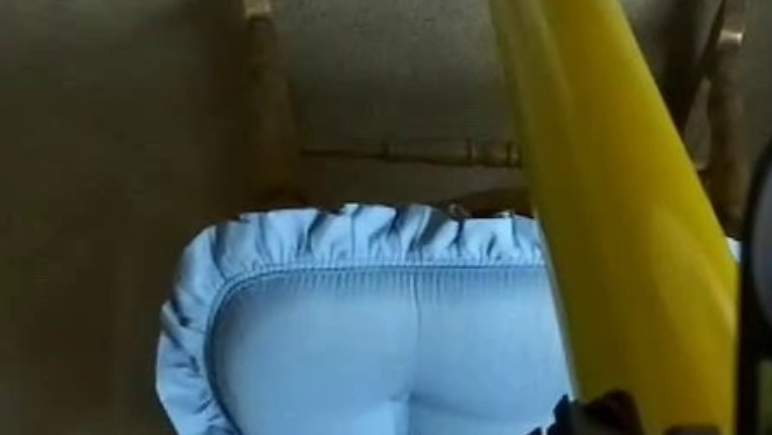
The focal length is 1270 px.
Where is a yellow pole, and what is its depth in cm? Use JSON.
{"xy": [636, 238], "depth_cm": 40.1}
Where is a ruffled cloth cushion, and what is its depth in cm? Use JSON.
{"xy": [359, 359], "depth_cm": 89.2}
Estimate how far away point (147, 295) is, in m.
1.349
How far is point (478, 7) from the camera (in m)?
1.217
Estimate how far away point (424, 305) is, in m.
0.878
